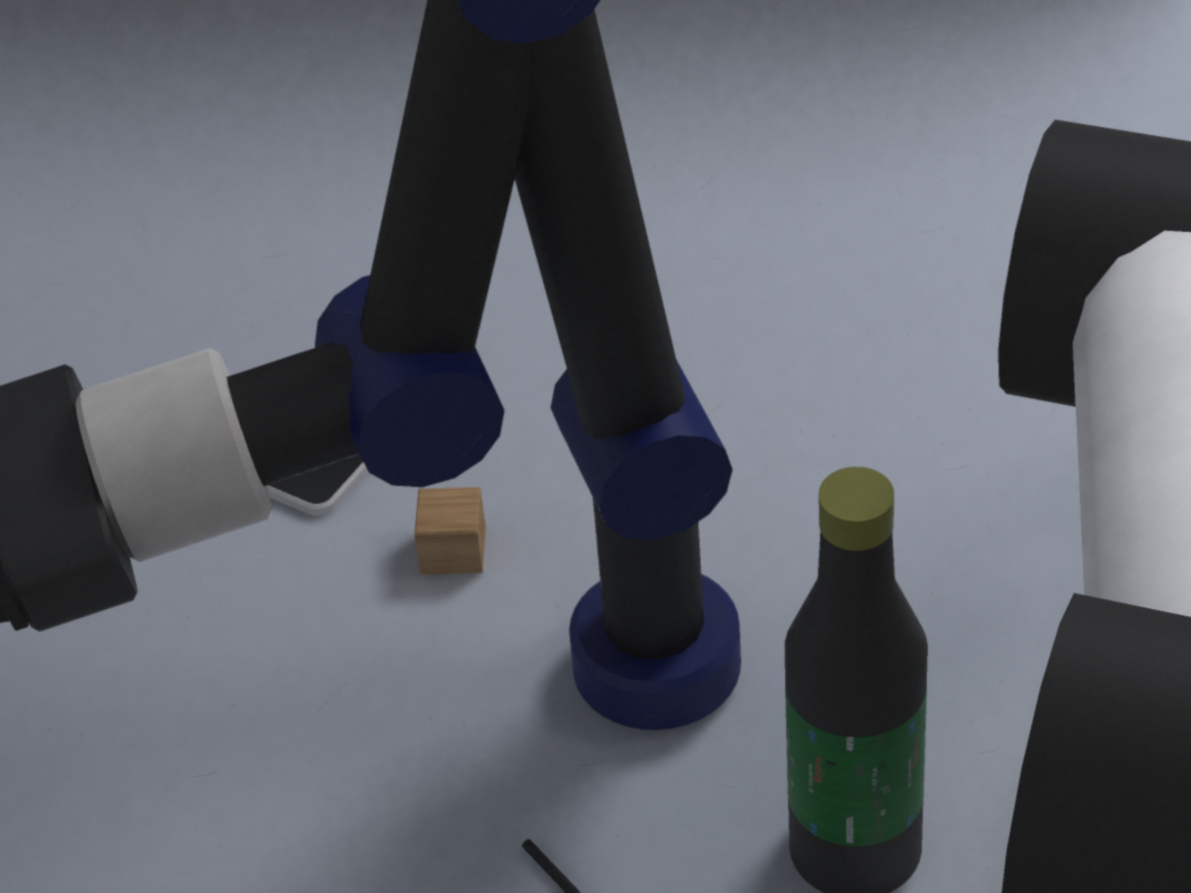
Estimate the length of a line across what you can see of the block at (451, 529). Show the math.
Physical size: about 3.4 cm
Endpoints: (415, 531), (484, 529)
Size in pixels = sqrt((484 - 415)^2 + (531 - 529)^2) = 69 px
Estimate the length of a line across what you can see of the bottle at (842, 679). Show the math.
Physical size: about 5.9 cm
Endpoints: (785, 679), (926, 679)
Size in pixels = 926 - 785 = 141 px
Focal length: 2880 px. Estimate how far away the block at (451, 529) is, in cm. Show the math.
Depth = focal length * physical size / size in pixels = 2880 * 3.4 / 69 = 141.9 cm
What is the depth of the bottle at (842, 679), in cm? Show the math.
Depth = focal length * physical size / size in pixels = 2880 * 5.9 / 141 = 120.5 cm
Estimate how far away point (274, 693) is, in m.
1.388
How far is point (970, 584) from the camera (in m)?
1.409
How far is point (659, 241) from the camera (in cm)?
160.2
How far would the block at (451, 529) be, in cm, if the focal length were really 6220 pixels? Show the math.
Depth = focal length * physical size / size in pixels = 6220 * 3.4 / 69 = 306.5 cm
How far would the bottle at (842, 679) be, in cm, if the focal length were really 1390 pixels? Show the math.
Depth = focal length * physical size / size in pixels = 1390 * 5.9 / 141 = 58.2 cm
